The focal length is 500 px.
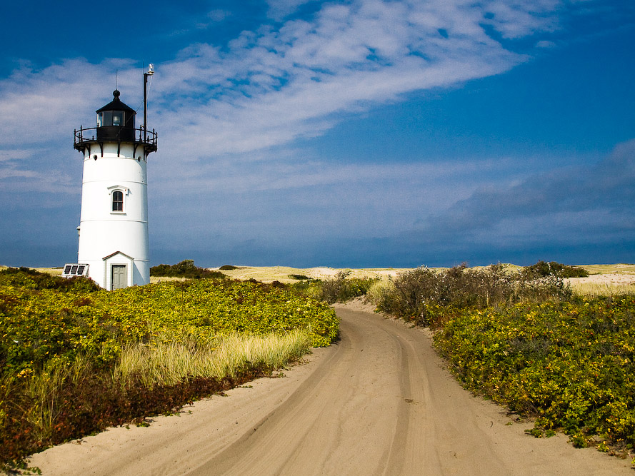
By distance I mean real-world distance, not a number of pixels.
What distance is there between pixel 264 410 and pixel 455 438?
9.19 feet

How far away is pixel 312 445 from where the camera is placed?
6303 mm

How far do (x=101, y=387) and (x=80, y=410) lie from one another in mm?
992

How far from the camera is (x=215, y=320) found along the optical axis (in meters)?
12.9

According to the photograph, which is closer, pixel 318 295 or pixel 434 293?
pixel 434 293

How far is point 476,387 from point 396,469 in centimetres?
363

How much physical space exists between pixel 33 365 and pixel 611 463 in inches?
303

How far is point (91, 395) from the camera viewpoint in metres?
7.15

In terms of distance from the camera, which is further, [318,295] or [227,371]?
[318,295]

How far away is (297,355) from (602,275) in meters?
28.4

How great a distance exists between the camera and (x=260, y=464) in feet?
19.0

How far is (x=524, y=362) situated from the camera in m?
8.10

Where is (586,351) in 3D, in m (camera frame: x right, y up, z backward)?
(4.11, -1.74, -7.59)

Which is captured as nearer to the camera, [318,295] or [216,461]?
[216,461]

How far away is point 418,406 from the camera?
7.94 m

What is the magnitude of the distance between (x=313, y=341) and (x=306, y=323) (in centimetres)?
102

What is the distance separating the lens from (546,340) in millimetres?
8353

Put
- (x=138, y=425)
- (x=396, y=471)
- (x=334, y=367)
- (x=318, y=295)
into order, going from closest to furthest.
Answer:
1. (x=396, y=471)
2. (x=138, y=425)
3. (x=334, y=367)
4. (x=318, y=295)

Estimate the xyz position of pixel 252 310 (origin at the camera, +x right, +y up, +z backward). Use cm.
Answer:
(-184, -208, -1431)

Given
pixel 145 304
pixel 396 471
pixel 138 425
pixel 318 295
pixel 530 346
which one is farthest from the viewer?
pixel 318 295

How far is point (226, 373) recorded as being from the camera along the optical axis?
919 centimetres

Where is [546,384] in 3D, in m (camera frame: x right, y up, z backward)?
(3.12, -1.99, -6.76)

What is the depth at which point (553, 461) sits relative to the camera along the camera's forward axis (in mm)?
5597
